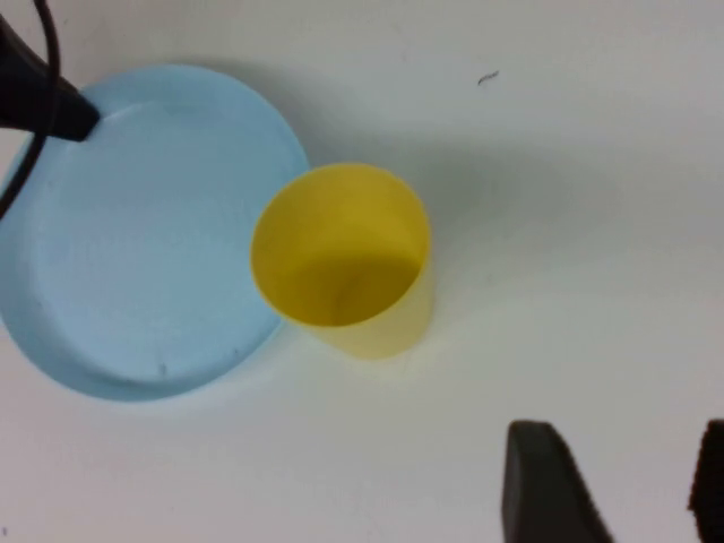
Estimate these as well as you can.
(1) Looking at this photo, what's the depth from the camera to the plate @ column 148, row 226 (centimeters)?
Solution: 40.6cm.
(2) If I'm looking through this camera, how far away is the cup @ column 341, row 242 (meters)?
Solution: 0.342m.
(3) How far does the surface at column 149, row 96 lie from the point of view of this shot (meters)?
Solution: 0.437m.
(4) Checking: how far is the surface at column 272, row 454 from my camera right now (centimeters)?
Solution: 34.4cm.
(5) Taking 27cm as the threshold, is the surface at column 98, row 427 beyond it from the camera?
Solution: Yes.
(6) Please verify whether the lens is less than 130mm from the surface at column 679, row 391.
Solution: No.
